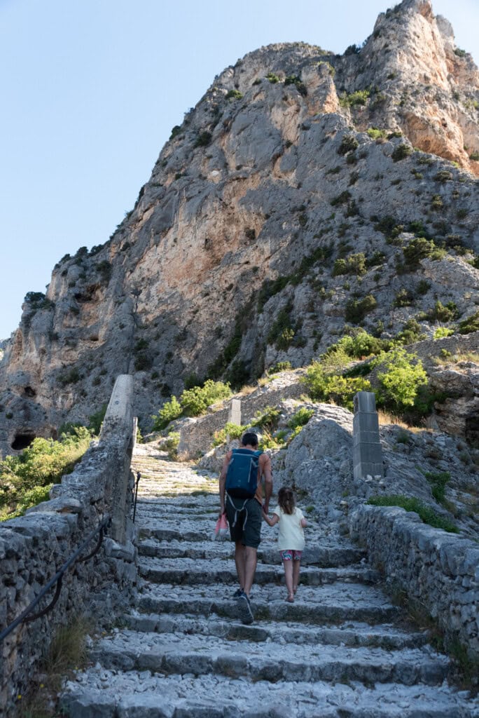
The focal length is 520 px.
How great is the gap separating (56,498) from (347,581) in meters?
3.44

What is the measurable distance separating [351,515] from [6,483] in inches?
344

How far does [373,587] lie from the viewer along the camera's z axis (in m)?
5.85

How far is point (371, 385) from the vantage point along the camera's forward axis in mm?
13812

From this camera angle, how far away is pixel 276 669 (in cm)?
390

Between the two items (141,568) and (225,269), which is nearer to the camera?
(141,568)

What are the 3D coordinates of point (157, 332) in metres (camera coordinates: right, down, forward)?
(-6.50, -2.13, 41.22)

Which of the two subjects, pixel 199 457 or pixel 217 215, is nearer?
pixel 199 457

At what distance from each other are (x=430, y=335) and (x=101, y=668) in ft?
70.6

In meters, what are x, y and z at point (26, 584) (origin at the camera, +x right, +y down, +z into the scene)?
(-1.33, 1.41, 3.27)

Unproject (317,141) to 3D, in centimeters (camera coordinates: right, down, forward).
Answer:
(551, -1531, 3688)

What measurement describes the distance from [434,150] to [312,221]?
11.5 meters

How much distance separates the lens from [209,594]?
17.7ft

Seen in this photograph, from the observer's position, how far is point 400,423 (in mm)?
11812

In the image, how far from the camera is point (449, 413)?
12.4 m

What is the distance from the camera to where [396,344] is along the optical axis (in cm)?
2106

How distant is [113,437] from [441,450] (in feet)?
23.3

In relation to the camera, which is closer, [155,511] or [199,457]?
[155,511]

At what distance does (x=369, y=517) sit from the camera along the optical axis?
22.1 ft

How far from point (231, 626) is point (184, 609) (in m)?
0.58

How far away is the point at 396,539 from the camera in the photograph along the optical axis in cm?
567

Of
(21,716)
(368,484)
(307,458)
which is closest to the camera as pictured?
(21,716)

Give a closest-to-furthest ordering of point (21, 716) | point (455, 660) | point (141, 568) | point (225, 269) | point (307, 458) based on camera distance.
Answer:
point (21, 716), point (455, 660), point (141, 568), point (307, 458), point (225, 269)
